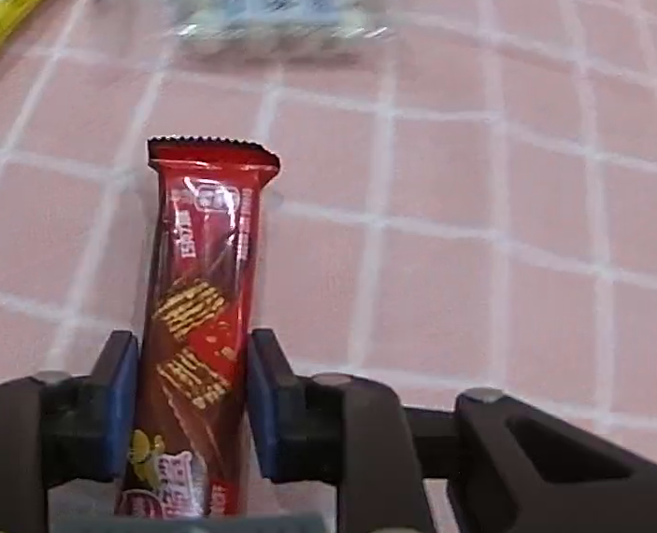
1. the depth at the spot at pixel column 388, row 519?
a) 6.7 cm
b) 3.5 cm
a
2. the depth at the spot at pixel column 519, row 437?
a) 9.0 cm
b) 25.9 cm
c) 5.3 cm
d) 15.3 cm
a
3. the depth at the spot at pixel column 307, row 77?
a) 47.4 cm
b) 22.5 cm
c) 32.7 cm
b
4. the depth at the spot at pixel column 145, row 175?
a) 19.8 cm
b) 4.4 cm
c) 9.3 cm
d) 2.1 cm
a
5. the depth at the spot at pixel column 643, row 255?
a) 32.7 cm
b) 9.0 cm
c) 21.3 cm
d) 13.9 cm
c
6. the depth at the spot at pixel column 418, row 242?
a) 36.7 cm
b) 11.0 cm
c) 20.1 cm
c
